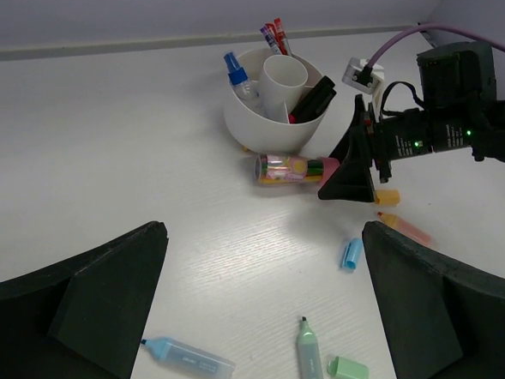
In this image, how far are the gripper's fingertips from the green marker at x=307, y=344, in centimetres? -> 28.7 cm
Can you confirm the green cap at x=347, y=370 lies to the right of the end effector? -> yes
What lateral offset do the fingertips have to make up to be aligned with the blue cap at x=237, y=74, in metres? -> left: 0.044 m
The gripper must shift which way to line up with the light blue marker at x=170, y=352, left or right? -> left
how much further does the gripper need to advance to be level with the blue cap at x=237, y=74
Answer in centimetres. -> 30.9 cm
